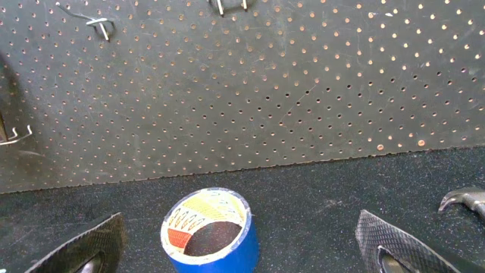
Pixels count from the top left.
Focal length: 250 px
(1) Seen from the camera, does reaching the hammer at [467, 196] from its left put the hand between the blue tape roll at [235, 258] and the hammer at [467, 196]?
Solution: yes
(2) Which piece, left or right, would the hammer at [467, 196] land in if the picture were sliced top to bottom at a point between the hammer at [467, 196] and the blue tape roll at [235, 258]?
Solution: right
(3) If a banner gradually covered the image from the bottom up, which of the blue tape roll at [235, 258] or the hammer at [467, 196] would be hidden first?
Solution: the blue tape roll
